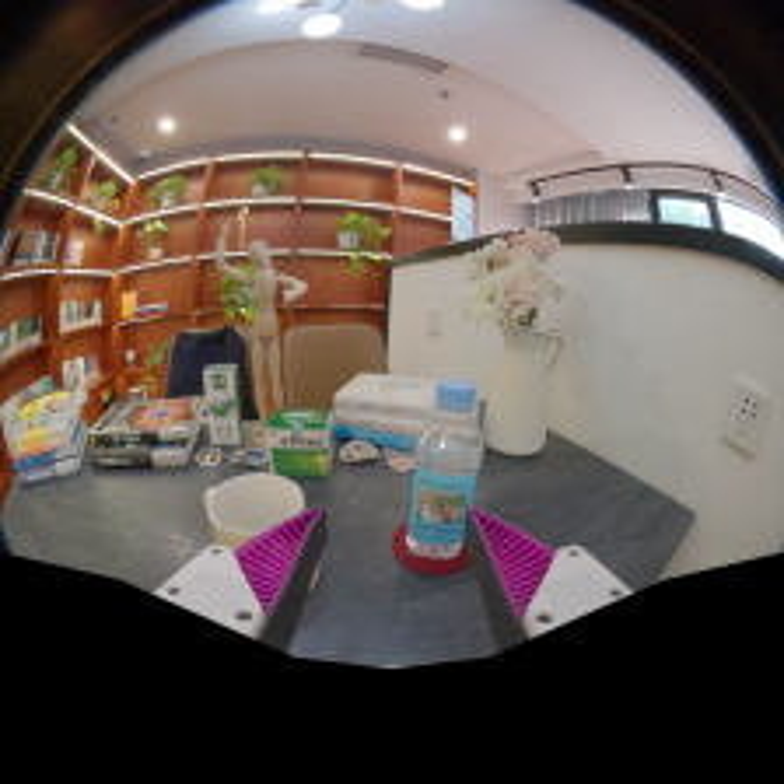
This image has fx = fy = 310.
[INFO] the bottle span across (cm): 4.7
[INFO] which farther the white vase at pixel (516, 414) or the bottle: white vase
